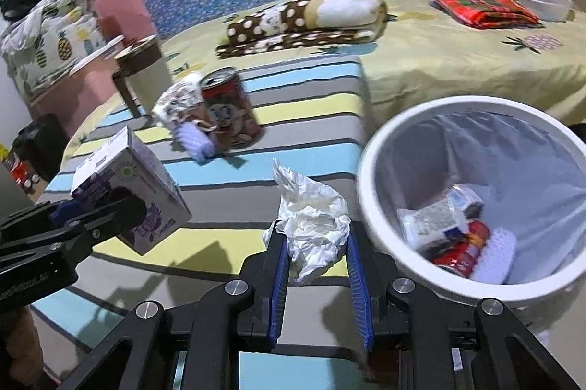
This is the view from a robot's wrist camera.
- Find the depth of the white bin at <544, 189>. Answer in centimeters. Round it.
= 25
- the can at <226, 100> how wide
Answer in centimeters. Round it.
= 5
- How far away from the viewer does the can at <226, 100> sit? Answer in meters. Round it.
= 0.31
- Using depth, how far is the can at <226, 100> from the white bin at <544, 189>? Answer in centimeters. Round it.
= 36
